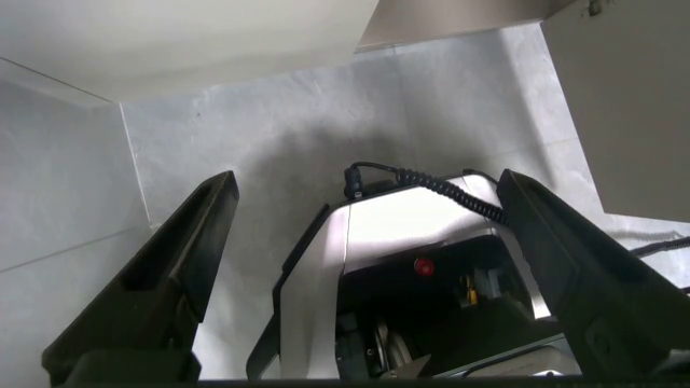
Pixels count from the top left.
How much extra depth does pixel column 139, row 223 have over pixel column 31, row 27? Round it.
15 inches
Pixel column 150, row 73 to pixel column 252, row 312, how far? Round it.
19 inches
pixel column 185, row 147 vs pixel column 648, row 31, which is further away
pixel column 185, row 147
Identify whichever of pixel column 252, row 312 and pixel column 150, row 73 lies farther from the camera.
pixel column 252, row 312
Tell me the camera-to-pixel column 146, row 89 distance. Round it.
19 inches
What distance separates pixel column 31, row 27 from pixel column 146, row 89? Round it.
8 inches
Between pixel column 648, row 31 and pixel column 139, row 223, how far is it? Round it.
35 inches
